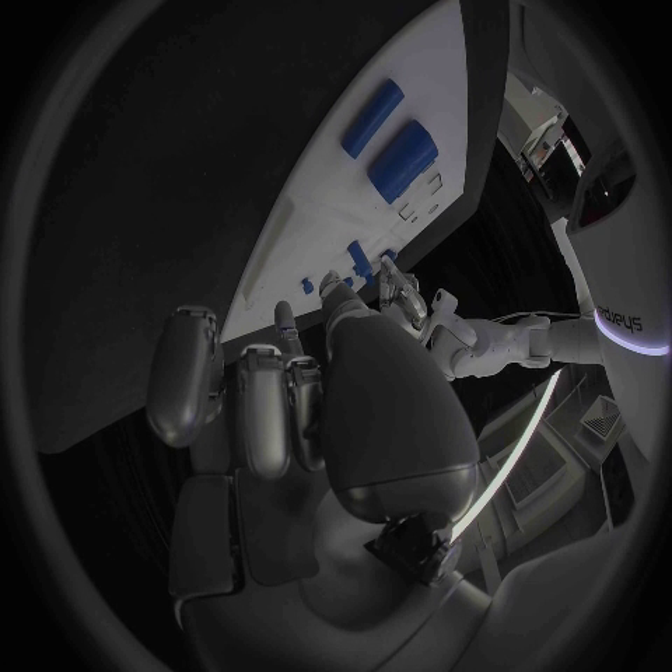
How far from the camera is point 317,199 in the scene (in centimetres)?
15.1

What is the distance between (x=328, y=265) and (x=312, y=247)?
5.9 centimetres

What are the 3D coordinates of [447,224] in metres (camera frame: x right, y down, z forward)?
(0.362, -0.279, 0.484)

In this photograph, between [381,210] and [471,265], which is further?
[471,265]

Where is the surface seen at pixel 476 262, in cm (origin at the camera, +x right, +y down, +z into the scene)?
(104.7, -42.3, 107.9)

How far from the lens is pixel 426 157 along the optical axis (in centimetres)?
12.2

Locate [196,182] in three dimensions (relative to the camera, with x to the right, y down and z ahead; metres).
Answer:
(-0.083, -0.076, 0.083)

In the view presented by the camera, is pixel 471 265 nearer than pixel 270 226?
No

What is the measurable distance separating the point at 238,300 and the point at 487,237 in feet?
5.32

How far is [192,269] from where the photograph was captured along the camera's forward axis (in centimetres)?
13.3

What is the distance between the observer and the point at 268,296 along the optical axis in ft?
0.70

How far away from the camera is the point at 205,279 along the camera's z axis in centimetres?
15.2

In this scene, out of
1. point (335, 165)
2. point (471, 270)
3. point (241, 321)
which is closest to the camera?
point (335, 165)

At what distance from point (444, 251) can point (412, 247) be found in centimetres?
86.7

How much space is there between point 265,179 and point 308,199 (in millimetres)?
43

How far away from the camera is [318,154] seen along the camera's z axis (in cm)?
11.3

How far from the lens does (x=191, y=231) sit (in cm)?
10.6

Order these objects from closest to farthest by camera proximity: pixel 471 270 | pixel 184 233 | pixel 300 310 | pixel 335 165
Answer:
pixel 184 233 → pixel 335 165 → pixel 300 310 → pixel 471 270

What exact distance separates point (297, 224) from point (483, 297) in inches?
57.60

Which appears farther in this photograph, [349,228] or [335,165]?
[349,228]

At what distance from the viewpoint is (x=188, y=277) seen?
136mm

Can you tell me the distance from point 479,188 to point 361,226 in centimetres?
44.5

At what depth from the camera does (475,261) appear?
1079 millimetres
